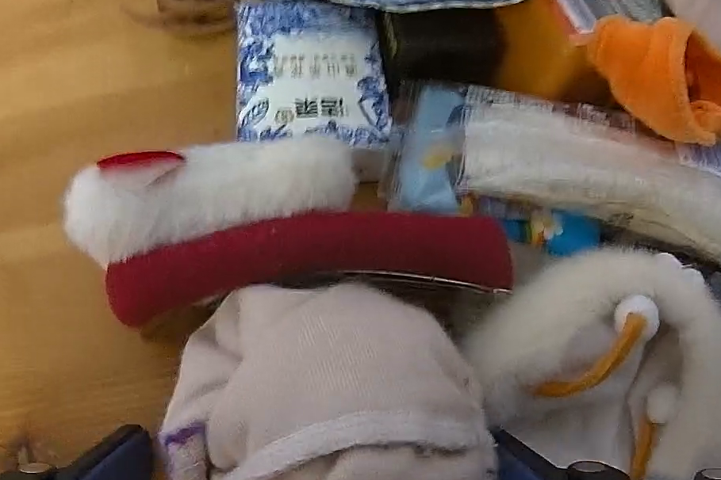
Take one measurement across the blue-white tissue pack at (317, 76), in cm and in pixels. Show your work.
True size: about 4.1 cm
Endpoints: (237, 76), (385, 76)
Size in pixels = 385 - 237 = 148 px
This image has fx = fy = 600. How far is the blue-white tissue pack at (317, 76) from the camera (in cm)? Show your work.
Distance = focal length * true size / size in pixels = 600 * 4.1 / 148 = 16.6 cm
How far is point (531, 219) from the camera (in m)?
0.143
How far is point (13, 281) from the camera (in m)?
0.160
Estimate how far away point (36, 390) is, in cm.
15.1
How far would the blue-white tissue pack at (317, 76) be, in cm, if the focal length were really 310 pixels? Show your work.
Distance = focal length * true size / size in pixels = 310 * 4.1 / 148 = 8.6 cm
